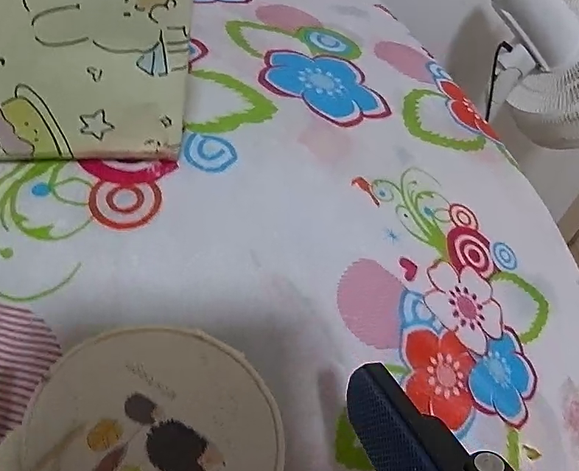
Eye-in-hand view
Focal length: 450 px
<question>Which is closer to the camera if you compare point [264, 443] and point [127, 301]? Answer in a sentence.</question>
<answer>Point [264, 443] is the nearer one.</answer>
<question>Which is closer to the camera if you compare point [269, 156] and point [476, 395]? Answer in a sentence.</question>
<answer>Point [476, 395] is the nearer one.</answer>
<question>Which is closer to the camera if you compare point [116, 139] and point [146, 8]? Answer in a sentence.</question>
<answer>Point [146, 8] is the nearer one.</answer>
<question>How far away from the viewer does point [71, 273] sit? Answer in a sentence.</question>
<answer>I'd estimate 14.5 centimeters.</answer>
<question>Tell me how far it is between point [264, 443] and point [71, 273]. Tell me briefly.</question>
<answer>Around 8.8 centimeters, point to point.</answer>
